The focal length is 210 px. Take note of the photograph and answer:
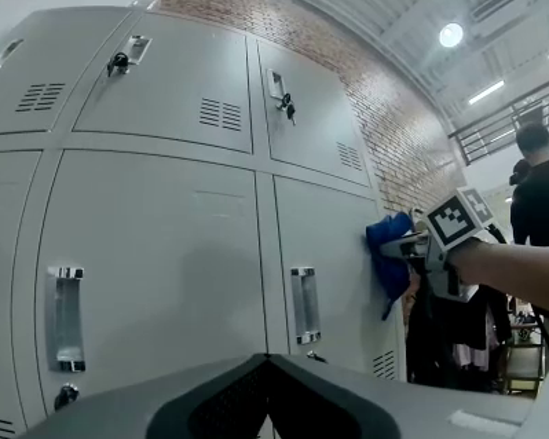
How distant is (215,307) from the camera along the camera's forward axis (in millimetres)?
215

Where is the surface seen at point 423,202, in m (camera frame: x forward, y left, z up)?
(2.135, -1.698, 0.242)

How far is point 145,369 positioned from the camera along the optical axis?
0.507 ft

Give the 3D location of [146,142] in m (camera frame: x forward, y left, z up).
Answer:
(0.249, 0.167, 0.108)

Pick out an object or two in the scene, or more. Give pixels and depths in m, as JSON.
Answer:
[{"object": "cloth", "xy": [391, 271], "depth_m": 0.353}]

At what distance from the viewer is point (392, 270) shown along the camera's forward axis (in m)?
0.35

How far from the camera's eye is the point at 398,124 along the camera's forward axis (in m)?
2.53

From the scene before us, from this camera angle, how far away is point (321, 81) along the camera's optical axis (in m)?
0.55

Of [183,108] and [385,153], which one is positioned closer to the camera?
[183,108]

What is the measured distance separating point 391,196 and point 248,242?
1849 millimetres

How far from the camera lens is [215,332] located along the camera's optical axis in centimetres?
20.3

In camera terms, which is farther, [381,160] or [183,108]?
[381,160]

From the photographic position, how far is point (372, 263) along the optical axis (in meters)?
0.37

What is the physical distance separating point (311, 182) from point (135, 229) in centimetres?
28.0

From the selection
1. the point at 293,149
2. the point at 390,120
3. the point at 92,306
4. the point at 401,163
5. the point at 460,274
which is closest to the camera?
the point at 92,306

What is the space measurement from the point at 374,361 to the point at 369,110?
255.8cm

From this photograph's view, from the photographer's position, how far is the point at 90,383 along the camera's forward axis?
0.12 metres

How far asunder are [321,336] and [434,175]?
11.248 ft
